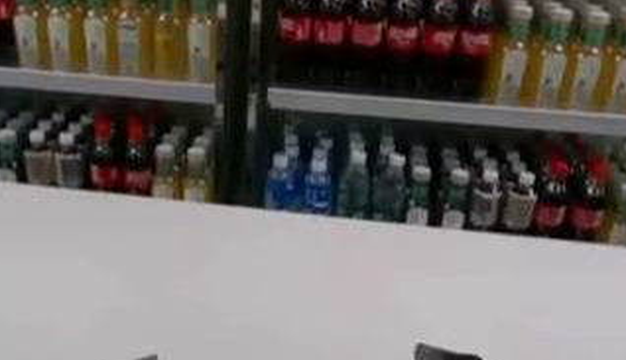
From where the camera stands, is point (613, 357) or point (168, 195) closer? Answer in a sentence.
That's point (613, 357).
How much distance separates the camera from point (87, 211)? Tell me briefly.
About 0.62 metres.
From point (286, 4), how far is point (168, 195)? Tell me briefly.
Roughly 0.48 metres in a straight line.
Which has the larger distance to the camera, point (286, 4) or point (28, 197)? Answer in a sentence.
I think point (286, 4).
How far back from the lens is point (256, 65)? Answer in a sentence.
It's roughly 1.25 metres from the lens.
